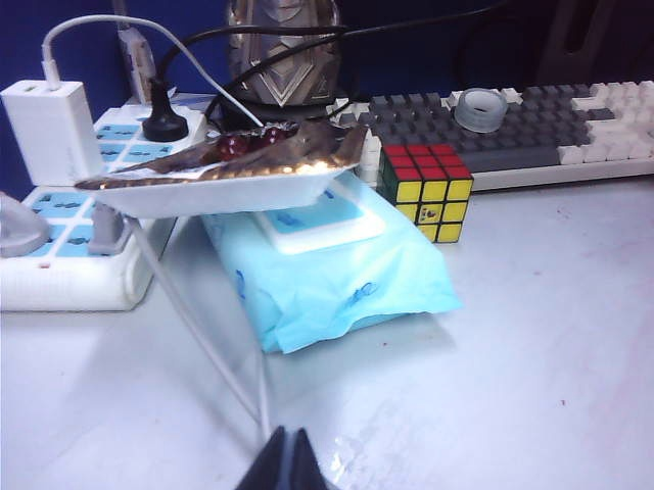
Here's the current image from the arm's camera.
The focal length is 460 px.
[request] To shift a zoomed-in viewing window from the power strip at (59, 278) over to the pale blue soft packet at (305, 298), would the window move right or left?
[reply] right
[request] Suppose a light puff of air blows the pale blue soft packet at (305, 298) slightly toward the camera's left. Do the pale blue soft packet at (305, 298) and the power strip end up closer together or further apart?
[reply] closer together
